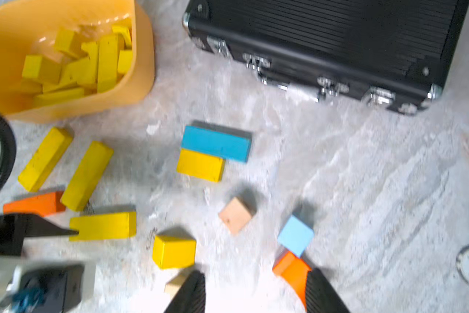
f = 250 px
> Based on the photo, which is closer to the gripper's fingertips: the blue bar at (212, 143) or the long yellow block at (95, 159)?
blue bar
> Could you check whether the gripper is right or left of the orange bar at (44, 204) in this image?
right
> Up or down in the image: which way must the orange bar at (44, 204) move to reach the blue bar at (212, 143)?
up
